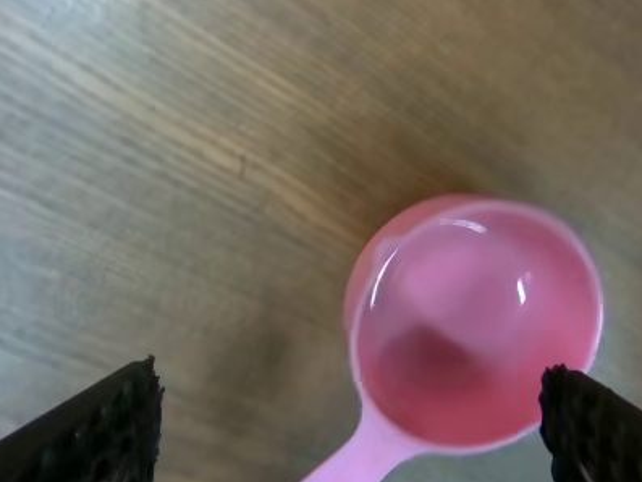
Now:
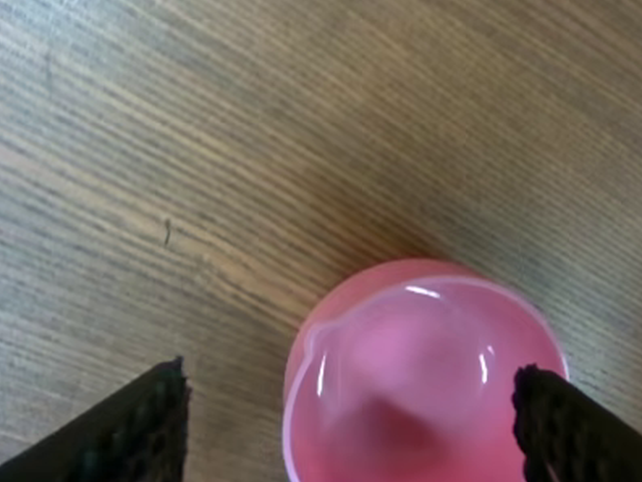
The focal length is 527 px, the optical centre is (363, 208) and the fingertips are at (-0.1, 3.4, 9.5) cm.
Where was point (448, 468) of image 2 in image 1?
[486, 392]
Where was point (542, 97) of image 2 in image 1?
[584, 52]
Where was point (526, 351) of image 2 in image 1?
[565, 282]
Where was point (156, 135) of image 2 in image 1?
[235, 77]
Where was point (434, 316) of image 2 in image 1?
[478, 248]
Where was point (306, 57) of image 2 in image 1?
[372, 8]
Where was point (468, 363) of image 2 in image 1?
[506, 291]
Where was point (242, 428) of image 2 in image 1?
[303, 347]
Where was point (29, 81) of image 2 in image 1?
[127, 25]
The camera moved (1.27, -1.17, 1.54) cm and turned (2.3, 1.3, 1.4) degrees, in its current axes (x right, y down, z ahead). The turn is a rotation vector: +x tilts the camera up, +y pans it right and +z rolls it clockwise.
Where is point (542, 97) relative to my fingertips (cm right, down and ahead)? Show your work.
Match in image 1: (584, 52)
Lens distortion: small
Without the rotation = (584, 52) rotated by (-2.3, -1.3, -1.4) degrees = (564, 71)
Disparity in y = 71 - 97 = -26 px
Pixels from centre = 71 - 208 = -137 px
Depth = (focal length * move down - pixels from centre * move ahead) / disparity = (527 * (-1.17) - (-137) * 1.54) / (-26) = (-616.59 - (-210.98)) / (-26) = -405.61 / (-26) = 15.6 cm
Right of the camera = (x - centre x) * depth / focal length = (542 - 363) * 15.6 / 527 = 5.3 cm
Down from the camera = (y - centre y) * depth / focal length = (97 - 208) * 15.6 / 527 = -3.3 cm
From the fingertips = (right, down, depth) - fingertips = (5.3, -3.3, 15.6) - (-0.1, 3.4, 9.5) = (5.4, -6.7, 6.1) cm
Is that point where the fingertips would close? no
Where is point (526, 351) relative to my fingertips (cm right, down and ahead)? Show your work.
Match in image 1: (565, 282)
Lens distortion: small
Without the rotation = (565, 282) rotated by (-2.3, -1.3, -1.4) degrees = (555, 298)
Disparity in y = 298 - 351 = -53 px
Pixels from centre = 298 - 208 = 90 px
Depth = (focal length * move down - pixels from centre * move ahead) / disparity = (527 * (-1.17) - 90 * 1.54) / (-53) = (-616.59 - 138.6) / (-53) = -755.19 / (-53) = 14.2 cm
Right of the camera = (x - centre x) * depth / focal length = (526 - 363) * 14.2 / 527 = 4.4 cm
Down from the camera = (y - centre y) * depth / focal length = (351 - 208) * 14.2 / 527 = 3.9 cm
From the fingertips = (right, down, depth) - fingertips = (4.4, 3.9, 14.2) - (-0.1, 3.4, 9.5) = (4.5, 0.5, 4.7) cm
Is that point where the fingertips would close? no
